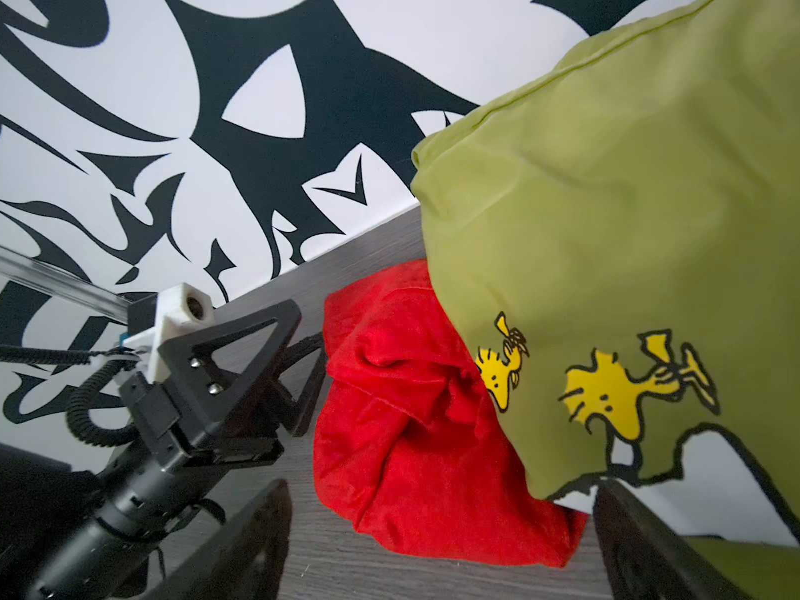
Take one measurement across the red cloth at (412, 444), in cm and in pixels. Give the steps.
Real size ≈ 19.5 cm
Endpoints: (325, 305), (488, 563)
Size in pixels = sqrt((488 - 325)^2 + (563 - 305)^2) = 305 px
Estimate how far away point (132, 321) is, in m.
0.238
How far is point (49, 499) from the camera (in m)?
0.180
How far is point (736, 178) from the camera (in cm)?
13.2
